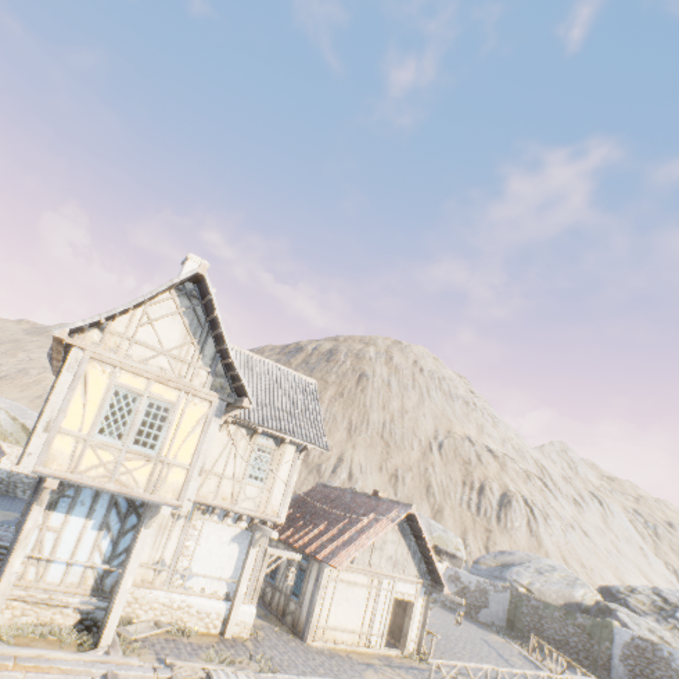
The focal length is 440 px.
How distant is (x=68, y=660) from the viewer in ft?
30.3

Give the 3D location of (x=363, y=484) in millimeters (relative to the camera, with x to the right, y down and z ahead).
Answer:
(3249, 21097, 62775)

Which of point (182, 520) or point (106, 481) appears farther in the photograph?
point (182, 520)

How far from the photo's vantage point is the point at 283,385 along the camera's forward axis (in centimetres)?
1808

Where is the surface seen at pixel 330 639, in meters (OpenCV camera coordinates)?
(-0.39, 11.73, 16.45)

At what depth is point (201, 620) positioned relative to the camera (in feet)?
45.6

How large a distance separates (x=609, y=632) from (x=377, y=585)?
18.7 m

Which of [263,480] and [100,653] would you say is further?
[263,480]

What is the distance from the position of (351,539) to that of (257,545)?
4415 mm

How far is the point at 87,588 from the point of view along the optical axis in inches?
440

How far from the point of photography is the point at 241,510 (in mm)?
14862

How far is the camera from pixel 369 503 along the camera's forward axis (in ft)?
66.4

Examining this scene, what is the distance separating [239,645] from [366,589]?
5959 mm

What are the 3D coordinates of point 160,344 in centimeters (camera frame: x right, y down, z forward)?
(-475, 18, 1132)

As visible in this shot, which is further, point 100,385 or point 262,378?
point 262,378

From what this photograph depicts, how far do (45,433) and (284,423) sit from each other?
326 inches

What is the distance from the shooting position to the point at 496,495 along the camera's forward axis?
215 feet

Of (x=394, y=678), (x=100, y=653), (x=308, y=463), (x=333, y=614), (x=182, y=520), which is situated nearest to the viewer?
(x=100, y=653)

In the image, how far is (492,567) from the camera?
38262 millimetres

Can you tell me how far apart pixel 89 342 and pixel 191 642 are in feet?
31.9

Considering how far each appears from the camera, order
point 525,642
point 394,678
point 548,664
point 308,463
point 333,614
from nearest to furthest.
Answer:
1. point 394,678
2. point 333,614
3. point 548,664
4. point 525,642
5. point 308,463

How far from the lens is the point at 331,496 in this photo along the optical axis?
2237cm

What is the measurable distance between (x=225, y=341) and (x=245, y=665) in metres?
9.68
